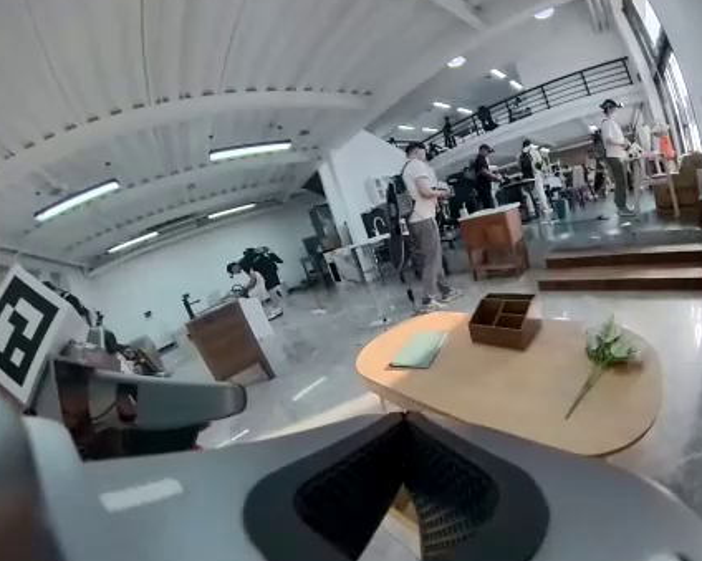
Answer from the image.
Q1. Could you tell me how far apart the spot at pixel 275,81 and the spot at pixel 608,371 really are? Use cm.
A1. About 348.9 cm.

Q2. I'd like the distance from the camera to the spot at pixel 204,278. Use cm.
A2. Close to 513.4 cm.

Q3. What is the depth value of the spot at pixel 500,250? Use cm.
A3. It's 231.0 cm away.

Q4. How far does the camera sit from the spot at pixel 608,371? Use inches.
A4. I'd estimate 14.0 in.

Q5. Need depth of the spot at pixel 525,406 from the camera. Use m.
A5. The depth is 0.415 m.

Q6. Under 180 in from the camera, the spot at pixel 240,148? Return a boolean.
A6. True

